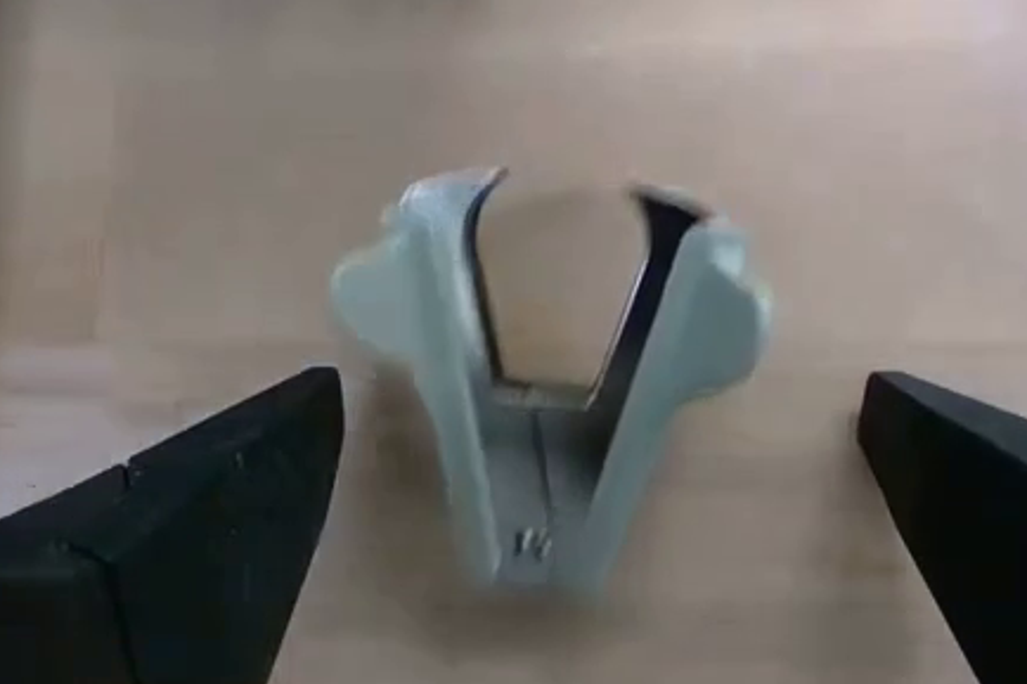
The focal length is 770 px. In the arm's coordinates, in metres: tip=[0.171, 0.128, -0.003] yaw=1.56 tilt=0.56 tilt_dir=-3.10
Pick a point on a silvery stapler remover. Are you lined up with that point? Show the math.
Silvery stapler remover: pixel (543, 465)
Going straight down, the gripper lands at: (603, 410)
Gap right in the picture ≈ -0.008 m
Gap up in the picture ≈ -0.007 m
Picture right, in the arm's axes = (cos(yaw), sin(yaw)) = (cos(1.56), sin(1.56)) = (0.011, 1.000)
Picture up, in the arm's axes = (-sin(yaw), cos(yaw)) = (-1.000, 0.011)
Move = gap right × picture right + gap up × picture up = -0.008 × (0.011, 1.000) + (-0.007) × (-1.000, 0.011) = (0.007, -0.008) m
Target = tip + move = (0.171, 0.128) + (0.007, -0.008) = (0.178, 0.120) m
Distance to move = √(0.007² + (-0.008)²) = 0.011 m
Lined up (within 0.02 m)? 0.011 < 0.02, so yes
